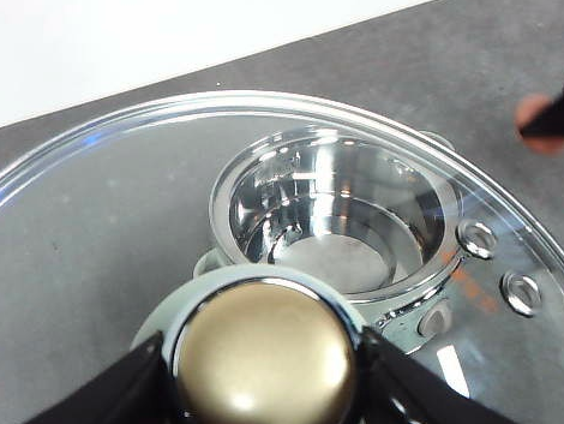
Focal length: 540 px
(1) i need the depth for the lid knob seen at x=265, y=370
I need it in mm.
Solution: 106 millimeters.
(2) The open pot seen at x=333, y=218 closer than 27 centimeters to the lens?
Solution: No.
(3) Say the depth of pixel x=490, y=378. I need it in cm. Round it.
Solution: Somewhere near 51 centimeters.
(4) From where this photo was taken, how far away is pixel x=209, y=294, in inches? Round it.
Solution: Depth: 5 inches.
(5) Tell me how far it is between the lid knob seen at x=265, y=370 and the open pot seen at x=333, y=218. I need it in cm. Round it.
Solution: Roughly 41 centimeters in a straight line.
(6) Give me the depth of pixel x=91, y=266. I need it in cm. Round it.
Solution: Its depth is about 62 centimeters.
